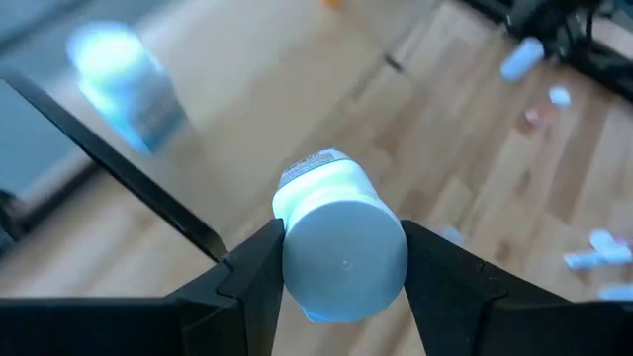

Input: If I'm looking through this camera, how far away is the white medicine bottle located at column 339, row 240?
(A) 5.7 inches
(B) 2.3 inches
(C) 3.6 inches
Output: C
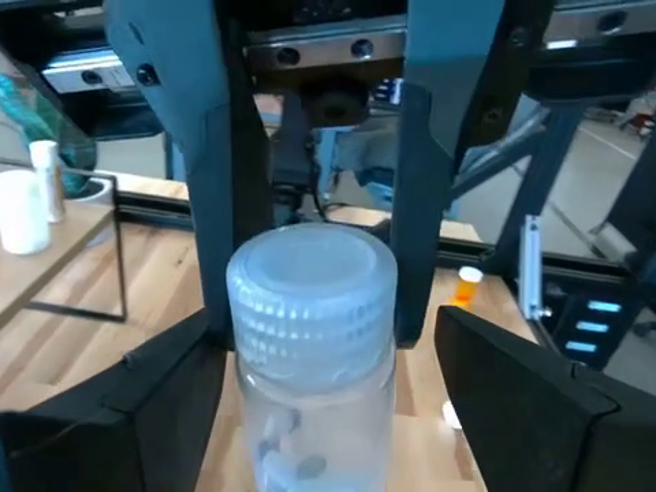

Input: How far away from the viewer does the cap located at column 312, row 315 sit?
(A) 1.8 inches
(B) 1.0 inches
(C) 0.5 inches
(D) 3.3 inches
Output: D
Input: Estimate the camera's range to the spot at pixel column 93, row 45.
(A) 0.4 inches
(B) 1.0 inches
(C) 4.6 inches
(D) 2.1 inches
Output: C
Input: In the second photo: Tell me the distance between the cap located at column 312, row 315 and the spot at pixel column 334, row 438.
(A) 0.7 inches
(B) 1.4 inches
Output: B
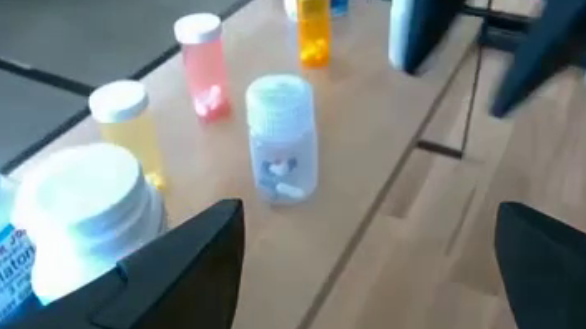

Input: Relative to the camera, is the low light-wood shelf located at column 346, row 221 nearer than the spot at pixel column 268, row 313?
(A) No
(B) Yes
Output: A
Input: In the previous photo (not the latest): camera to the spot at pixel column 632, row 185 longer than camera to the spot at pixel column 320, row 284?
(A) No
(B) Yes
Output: B
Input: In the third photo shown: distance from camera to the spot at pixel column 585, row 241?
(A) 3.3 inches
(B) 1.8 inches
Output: A
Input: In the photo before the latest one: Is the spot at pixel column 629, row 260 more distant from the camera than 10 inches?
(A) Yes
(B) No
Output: A
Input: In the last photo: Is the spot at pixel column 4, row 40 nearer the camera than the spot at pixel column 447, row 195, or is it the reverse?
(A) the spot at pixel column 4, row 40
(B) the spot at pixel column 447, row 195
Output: B
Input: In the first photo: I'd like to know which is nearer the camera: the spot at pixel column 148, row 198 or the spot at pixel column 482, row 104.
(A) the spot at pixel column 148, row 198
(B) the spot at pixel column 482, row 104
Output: A
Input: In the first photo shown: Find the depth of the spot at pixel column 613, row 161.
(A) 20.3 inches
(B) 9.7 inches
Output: A
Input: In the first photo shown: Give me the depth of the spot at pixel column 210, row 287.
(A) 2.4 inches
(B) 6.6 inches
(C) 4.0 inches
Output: A
